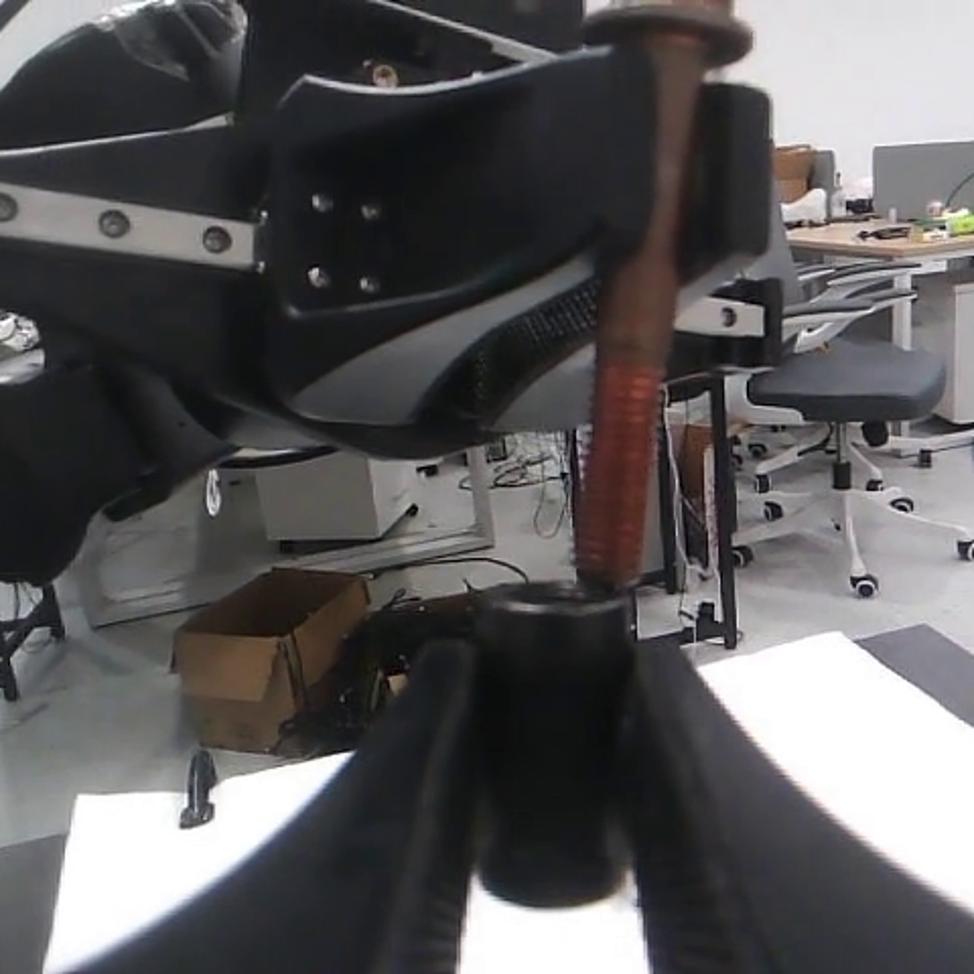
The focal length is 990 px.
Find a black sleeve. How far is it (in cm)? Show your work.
Location: (550, 782)
Endpoints: (553, 583), (553, 908)
Size in the image = 908 - 583 = 325 px
Actual size ≈ 3.4 cm
Depth = focal length × actual size / size in the image = 990 × 3.4 / 325 = 10.4 cm
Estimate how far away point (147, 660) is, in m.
2.52
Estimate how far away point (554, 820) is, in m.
0.11
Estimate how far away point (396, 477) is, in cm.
333.2
